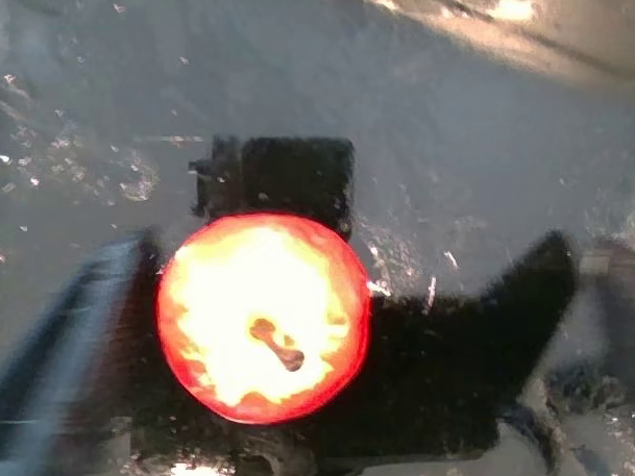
camera range to the spot at 194,56 (mm) = 127
range to the small red apple @ 263,317 (mm) = 102
the spot at 419,113 distance to camera (mm) = 130
